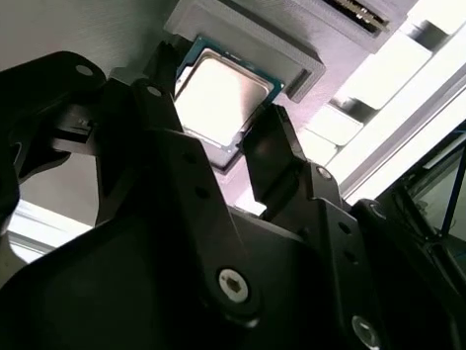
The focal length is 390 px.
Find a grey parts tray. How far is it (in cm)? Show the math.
Location: (202, 13)
Edge pixels: (177, 3), (317, 81)
Size in the image = sqrt((317 - 177)^2 + (81 - 3)^2) = 160 px
True size: about 5.8 cm
Distance = focal length * true size / size in the image = 390 * 5.8 / 160 = 14.1 cm
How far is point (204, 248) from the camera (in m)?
0.068
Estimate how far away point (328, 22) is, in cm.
11.8
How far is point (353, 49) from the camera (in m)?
0.148
